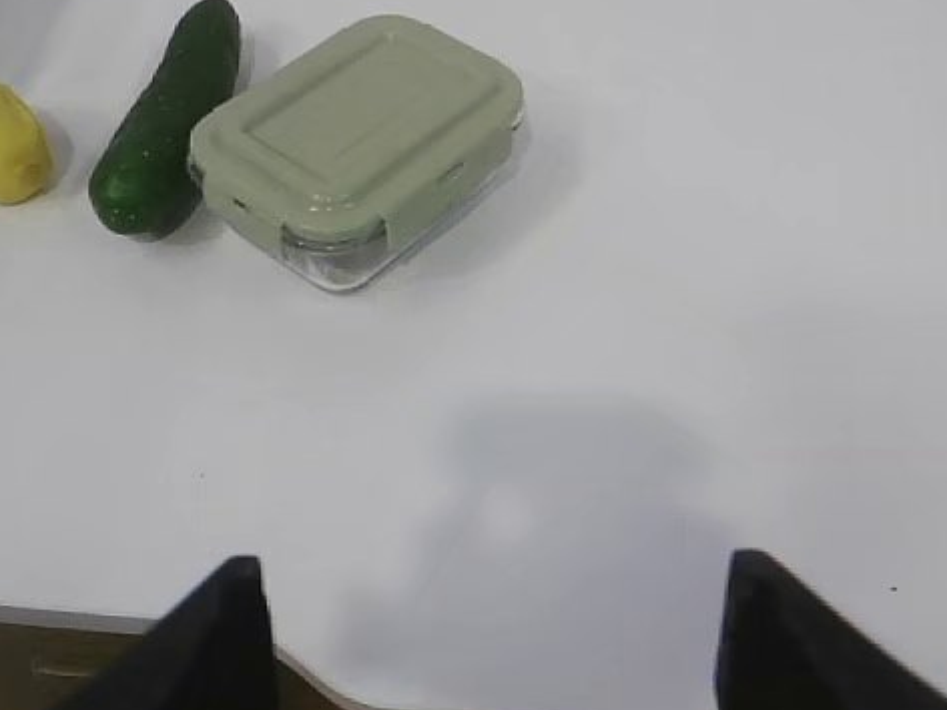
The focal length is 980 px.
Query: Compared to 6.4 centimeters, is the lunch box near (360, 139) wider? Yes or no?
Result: yes
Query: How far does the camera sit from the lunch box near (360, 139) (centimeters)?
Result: 42.2 centimeters
